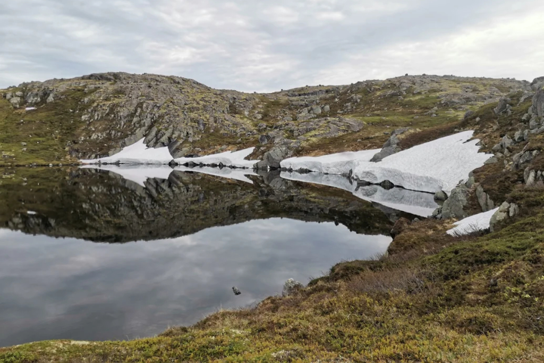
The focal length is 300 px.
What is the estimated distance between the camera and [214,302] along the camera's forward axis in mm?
21312

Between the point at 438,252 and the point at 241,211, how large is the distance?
3434 centimetres

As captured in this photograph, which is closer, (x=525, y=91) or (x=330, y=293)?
(x=330, y=293)

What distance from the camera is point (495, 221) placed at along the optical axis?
68.7 feet

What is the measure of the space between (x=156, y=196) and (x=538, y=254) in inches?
2339

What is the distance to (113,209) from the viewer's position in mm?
50188

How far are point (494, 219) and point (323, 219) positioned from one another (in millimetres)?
25108

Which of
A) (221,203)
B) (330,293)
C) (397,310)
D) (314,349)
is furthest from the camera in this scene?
(221,203)

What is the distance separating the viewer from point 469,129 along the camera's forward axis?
76.4 meters

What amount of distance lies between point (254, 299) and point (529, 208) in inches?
761

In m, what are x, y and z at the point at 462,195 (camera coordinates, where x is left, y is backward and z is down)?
(-22.80, -36.22, 1.65)

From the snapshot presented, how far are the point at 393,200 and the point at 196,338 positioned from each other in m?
48.9

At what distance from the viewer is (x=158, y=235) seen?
36750 mm

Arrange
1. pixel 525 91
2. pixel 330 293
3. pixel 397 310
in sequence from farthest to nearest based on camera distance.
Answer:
1. pixel 525 91
2. pixel 330 293
3. pixel 397 310

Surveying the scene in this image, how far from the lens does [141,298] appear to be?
21672 mm

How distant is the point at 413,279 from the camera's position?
51.3 ft

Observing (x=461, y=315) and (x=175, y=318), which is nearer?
(x=461, y=315)

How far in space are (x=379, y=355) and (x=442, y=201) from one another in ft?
158

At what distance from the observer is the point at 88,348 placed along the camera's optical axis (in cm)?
1213

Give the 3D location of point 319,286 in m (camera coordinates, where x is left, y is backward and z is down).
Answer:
(-3.09, -19.66, 6.80)

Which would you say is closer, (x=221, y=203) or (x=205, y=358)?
(x=205, y=358)

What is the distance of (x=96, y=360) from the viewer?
37.2 feet

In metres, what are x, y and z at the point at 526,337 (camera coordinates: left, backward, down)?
(-7.51, -8.94, 4.60)
